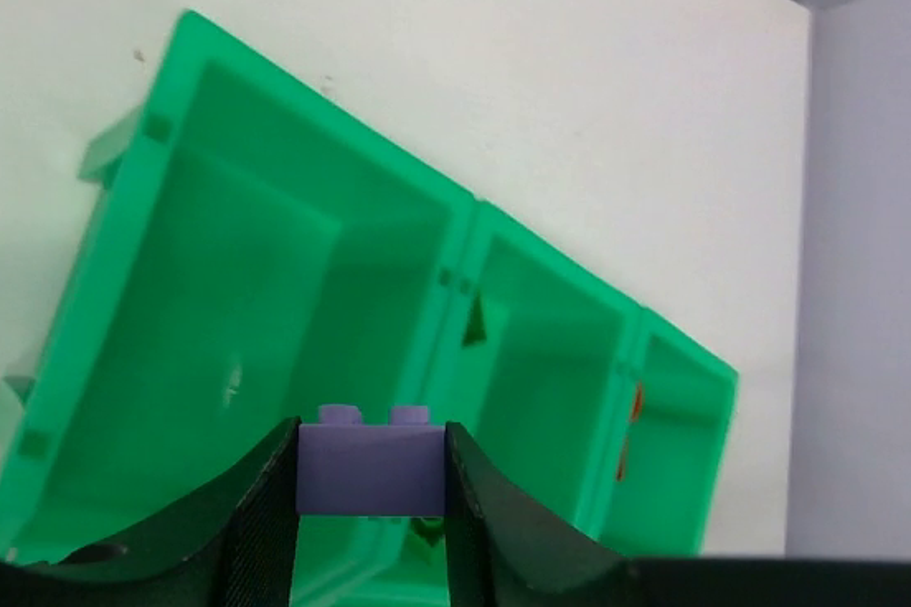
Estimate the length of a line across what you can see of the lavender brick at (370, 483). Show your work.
Real size ≈ 1.8 cm
Edges: (370, 426), (370, 515)
Size in the image = 515 - 426 = 89 px
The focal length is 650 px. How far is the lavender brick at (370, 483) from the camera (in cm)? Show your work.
Depth = focal length × real size / size in the image = 650 × 1.8 / 89 = 13.1 cm
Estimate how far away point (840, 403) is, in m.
0.621
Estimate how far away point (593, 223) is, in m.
0.414
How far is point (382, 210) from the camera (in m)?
0.260
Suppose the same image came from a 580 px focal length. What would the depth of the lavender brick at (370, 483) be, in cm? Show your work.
Depth = focal length × real size / size in the image = 580 × 1.8 / 89 = 11.7 cm
